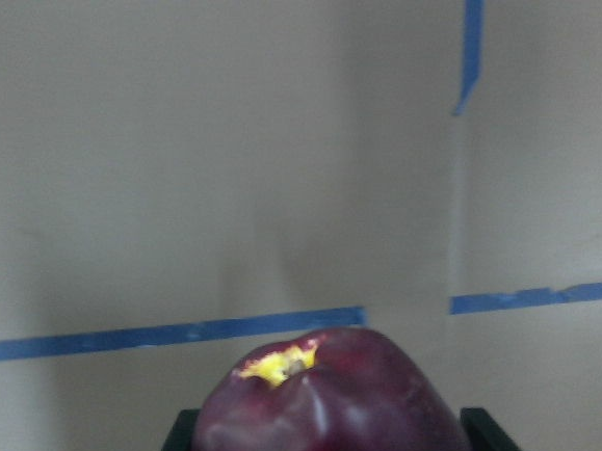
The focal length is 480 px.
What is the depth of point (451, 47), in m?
0.24
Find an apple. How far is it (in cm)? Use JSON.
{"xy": [325, 415], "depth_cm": 14.5}
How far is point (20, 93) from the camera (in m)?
0.21
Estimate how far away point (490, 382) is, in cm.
27.0
